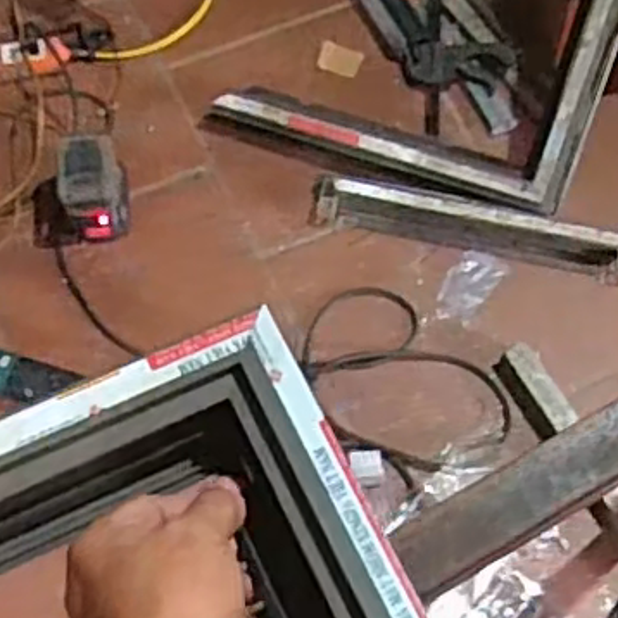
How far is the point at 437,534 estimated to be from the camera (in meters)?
0.505

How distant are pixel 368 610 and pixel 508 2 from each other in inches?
56.03

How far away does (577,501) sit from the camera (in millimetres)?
512

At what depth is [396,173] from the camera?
1519mm

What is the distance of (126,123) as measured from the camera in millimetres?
1641

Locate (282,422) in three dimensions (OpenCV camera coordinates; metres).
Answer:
(-0.013, 0.055, 0.475)

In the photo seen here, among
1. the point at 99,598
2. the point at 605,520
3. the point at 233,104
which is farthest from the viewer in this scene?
the point at 233,104

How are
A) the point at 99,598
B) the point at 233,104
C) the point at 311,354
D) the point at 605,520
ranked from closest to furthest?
the point at 99,598
the point at 605,520
the point at 311,354
the point at 233,104

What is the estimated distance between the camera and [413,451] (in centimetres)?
137.9

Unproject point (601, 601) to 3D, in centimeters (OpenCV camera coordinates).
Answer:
(39.6, 39.6, 129.0)

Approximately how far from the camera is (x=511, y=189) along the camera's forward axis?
4.891 ft

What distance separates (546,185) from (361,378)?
402mm

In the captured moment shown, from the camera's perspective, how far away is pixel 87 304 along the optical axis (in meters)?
1.512

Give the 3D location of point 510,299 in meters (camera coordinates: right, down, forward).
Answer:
(0.310, -0.015, 1.507)

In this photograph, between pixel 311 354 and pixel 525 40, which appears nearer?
pixel 311 354

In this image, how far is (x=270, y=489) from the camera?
477mm

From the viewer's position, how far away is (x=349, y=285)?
149.1 cm

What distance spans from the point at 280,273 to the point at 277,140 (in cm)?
21.9

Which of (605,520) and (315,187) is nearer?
(605,520)

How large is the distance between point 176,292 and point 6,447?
104.5 centimetres

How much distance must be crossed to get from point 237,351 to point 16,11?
4.675 ft

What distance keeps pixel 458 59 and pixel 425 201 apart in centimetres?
30.2

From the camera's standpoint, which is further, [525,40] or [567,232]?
[525,40]
